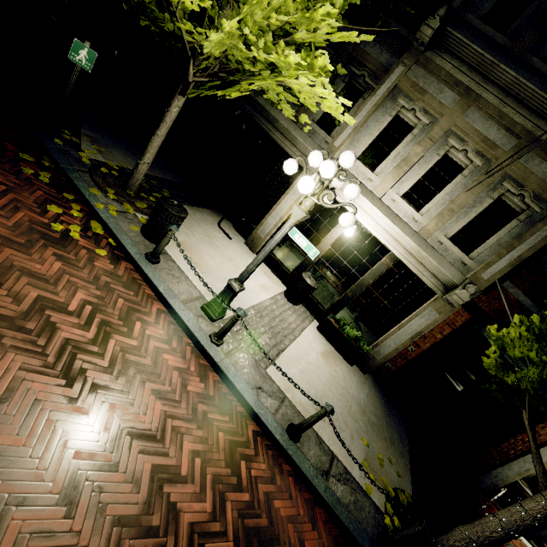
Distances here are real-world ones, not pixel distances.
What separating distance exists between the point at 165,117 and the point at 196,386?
5.42 metres

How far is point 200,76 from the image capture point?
493 centimetres

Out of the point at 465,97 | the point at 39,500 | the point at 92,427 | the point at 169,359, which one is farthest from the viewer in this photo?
the point at 465,97

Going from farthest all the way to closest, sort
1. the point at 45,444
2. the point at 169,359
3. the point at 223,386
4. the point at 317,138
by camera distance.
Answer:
the point at 317,138, the point at 223,386, the point at 169,359, the point at 45,444

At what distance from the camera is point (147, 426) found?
323cm

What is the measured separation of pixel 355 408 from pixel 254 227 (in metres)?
6.18

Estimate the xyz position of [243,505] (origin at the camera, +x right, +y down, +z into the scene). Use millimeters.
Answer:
(-367, 2807, 3309)

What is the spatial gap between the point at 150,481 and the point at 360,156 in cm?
805

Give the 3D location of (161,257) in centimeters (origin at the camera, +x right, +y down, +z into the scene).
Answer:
(-225, -32, 552)

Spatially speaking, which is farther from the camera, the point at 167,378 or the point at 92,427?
the point at 167,378

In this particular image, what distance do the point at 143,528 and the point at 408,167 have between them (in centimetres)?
819

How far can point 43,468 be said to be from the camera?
7.91 ft

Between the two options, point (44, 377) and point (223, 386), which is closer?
point (44, 377)

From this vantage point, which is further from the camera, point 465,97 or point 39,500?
point 465,97

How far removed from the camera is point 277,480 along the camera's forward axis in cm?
385

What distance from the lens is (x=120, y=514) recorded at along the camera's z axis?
2529 millimetres

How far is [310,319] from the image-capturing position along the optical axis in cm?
828

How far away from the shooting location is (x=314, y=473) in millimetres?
4184

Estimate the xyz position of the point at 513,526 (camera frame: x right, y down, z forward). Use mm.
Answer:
(3376, 3569, 3852)

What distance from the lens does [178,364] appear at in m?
4.12

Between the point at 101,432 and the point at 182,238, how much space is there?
14.9 ft

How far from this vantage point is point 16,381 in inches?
107

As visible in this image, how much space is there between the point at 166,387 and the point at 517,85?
8.95 m
